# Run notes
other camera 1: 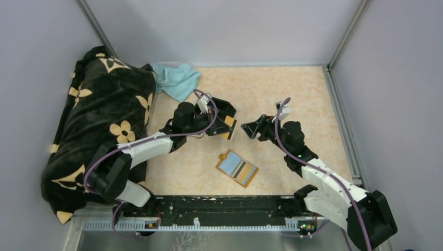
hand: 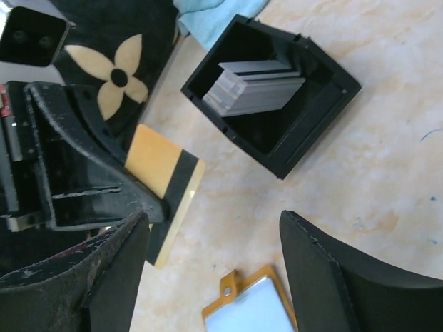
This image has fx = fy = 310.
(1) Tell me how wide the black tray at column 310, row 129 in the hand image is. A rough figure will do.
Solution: 122 mm
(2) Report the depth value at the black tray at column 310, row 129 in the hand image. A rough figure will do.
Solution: 306 mm
